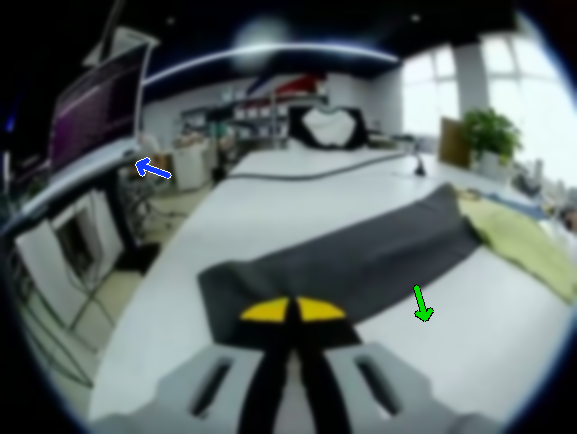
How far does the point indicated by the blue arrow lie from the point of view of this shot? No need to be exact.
about 55 in
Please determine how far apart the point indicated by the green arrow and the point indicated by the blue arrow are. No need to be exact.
about 87 in
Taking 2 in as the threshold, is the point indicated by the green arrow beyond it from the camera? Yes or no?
yes
